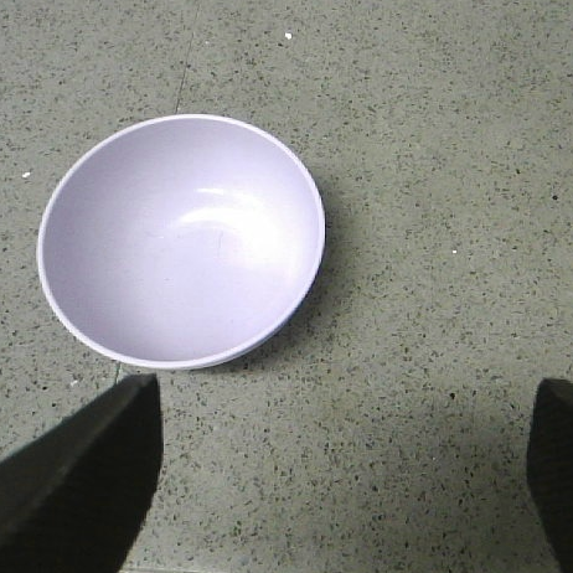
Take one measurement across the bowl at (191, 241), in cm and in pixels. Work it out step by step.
Physical size ~ 13.5 cm
Opposite edges: (39, 241), (323, 241)
Size in pixels = 323 - 39 = 284 px
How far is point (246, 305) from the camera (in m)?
0.32
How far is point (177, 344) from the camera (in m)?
0.31
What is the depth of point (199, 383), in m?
0.32
